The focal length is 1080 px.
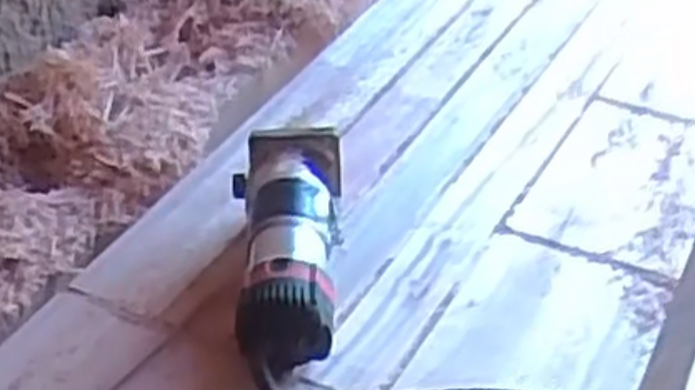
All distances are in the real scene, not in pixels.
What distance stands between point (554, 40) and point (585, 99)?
0.411 ft

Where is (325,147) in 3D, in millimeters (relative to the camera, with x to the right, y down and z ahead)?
(-20, -42, 971)

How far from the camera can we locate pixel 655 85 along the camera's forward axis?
1.19m

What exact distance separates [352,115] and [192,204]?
0.686 ft

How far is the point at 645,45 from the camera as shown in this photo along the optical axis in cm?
126.2

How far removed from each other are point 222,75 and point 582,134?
44.1cm

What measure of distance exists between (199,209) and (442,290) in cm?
25.0

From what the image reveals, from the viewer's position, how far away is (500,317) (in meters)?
0.90

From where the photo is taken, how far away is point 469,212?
101.3cm

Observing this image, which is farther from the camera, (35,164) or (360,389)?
(35,164)

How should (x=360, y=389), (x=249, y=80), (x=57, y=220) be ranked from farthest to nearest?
1. (x=249, y=80)
2. (x=57, y=220)
3. (x=360, y=389)

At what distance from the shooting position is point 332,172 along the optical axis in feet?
3.19

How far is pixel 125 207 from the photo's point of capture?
1087mm

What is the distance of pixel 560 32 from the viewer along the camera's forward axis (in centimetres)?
129.1

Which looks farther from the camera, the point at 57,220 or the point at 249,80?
the point at 249,80

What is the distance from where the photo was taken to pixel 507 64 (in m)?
1.23

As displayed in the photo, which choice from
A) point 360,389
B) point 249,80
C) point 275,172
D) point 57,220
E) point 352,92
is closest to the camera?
point 360,389

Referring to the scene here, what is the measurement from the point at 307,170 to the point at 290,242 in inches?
3.11

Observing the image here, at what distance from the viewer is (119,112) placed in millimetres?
1207

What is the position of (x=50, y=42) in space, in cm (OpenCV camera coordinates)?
(-34.4, -17.7, 125.1)

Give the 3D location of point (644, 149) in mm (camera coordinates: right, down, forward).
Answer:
(292, -44, 1092)

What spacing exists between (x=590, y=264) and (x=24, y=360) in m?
0.48

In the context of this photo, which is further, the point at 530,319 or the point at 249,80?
the point at 249,80
